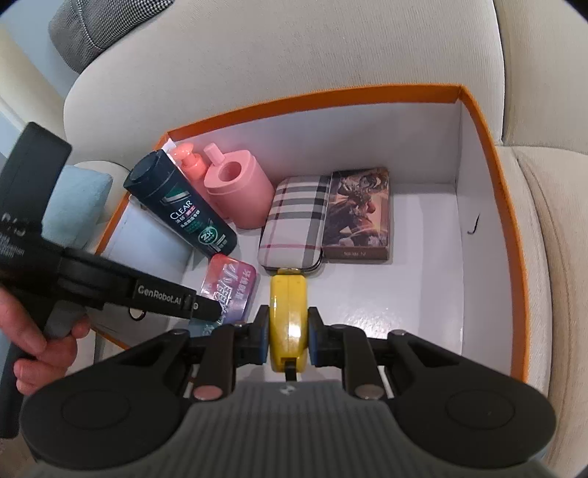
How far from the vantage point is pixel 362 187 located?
0.237m

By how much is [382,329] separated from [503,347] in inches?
4.12

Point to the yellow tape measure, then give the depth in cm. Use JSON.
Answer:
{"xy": [289, 324], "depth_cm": 12.0}

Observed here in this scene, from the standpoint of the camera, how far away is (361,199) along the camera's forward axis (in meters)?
0.231

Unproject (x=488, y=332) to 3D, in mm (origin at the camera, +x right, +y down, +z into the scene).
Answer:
(105, 45, 117)

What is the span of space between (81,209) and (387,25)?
54.0cm

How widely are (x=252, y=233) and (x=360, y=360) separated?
23.3 cm

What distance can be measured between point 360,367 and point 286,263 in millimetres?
162

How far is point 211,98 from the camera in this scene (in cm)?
36.2

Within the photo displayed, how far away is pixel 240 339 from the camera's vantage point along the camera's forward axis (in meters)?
0.094

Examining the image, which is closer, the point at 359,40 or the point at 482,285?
the point at 482,285

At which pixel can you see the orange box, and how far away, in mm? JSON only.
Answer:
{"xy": [511, 228], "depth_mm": 99}

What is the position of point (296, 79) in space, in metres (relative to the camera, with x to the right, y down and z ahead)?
(0.000, -0.227, 0.313)

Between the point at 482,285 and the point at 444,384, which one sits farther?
the point at 482,285

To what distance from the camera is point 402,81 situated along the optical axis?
276mm

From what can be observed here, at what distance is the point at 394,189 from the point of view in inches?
10.01

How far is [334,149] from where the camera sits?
0.232m

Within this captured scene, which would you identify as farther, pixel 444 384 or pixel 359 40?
pixel 359 40

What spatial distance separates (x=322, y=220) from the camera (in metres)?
0.237
